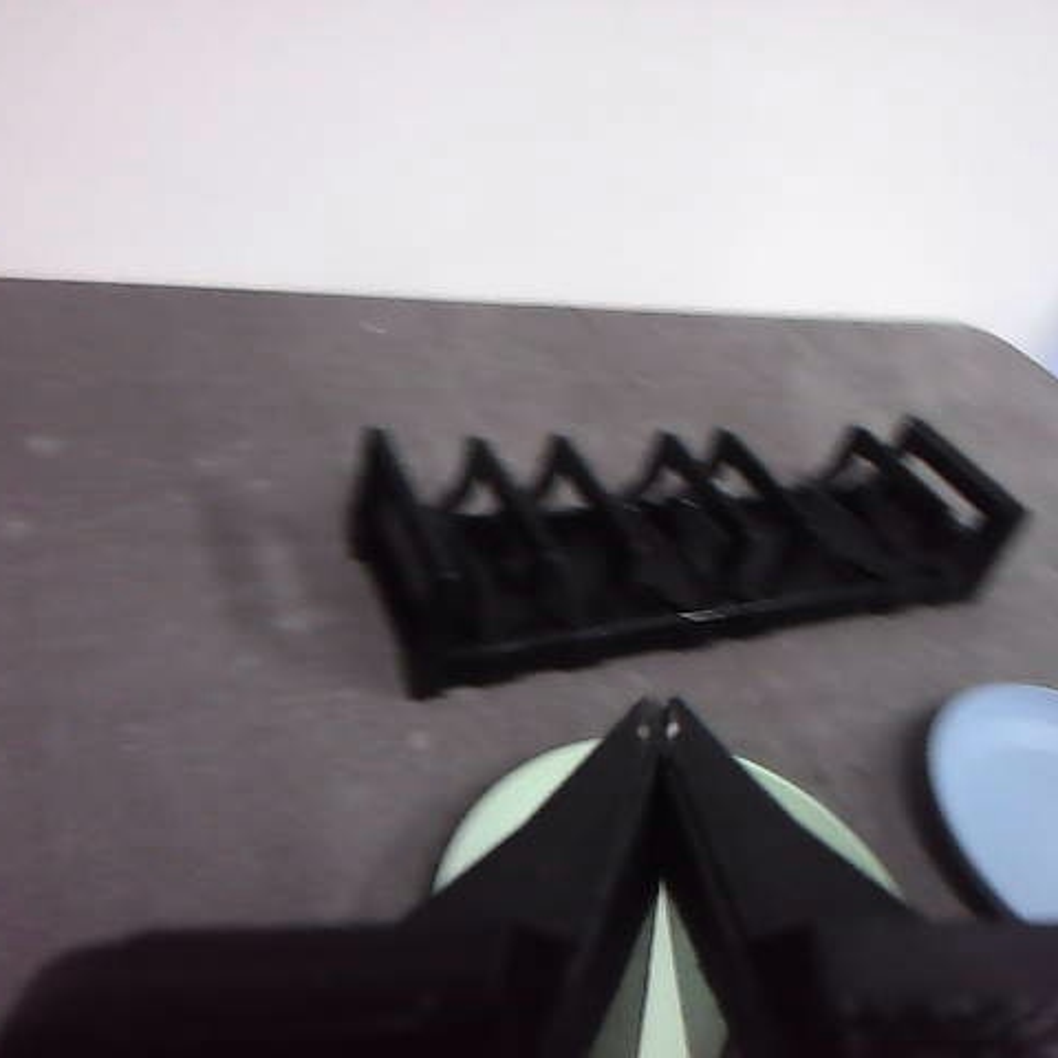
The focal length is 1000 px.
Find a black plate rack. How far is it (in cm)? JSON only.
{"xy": [545, 578], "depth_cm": 47.4}
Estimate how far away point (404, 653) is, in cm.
48.9
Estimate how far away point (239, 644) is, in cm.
46.8
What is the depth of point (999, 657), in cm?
64.4
